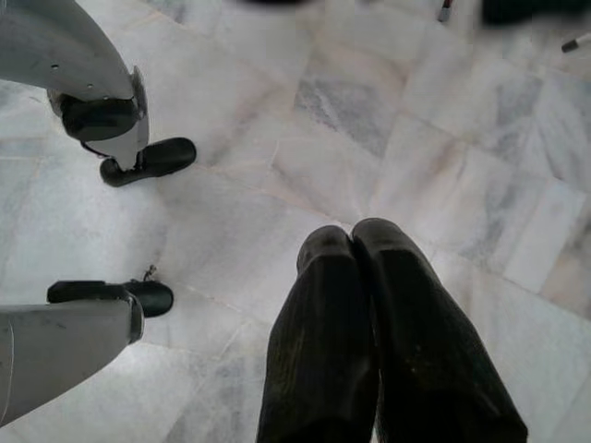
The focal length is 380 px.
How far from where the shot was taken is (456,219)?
86.7cm

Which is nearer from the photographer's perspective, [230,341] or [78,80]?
[78,80]

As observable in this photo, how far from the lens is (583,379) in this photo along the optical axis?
893 millimetres

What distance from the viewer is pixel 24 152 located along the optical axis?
2.298 ft

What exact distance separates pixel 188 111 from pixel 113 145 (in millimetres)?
316

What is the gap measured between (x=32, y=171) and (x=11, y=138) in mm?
73

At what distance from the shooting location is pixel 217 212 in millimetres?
755

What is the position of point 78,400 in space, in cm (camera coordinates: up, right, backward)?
(-33.4, -39.5, -67.4)

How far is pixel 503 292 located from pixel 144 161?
0.847 m

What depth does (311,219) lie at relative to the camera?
2.603 feet

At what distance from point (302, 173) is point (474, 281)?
0.476 meters

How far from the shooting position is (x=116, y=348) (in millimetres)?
373

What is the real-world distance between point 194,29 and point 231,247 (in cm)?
47.8

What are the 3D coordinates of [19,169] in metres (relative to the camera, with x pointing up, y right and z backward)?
(0.090, -0.518, -0.695)

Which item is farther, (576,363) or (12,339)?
(576,363)

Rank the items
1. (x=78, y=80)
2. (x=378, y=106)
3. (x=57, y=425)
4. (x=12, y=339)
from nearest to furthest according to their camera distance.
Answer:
(x=12, y=339), (x=78, y=80), (x=57, y=425), (x=378, y=106)

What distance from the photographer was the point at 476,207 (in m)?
0.880

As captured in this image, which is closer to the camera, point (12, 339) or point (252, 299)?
point (12, 339)

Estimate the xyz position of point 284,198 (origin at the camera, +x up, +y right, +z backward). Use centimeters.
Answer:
(3.9, -2.1, -78.6)

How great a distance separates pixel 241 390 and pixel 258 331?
119 millimetres

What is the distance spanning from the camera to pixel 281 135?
80.2 centimetres

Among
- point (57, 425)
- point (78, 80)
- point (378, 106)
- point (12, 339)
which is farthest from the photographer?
point (378, 106)

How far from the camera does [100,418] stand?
2.227 feet
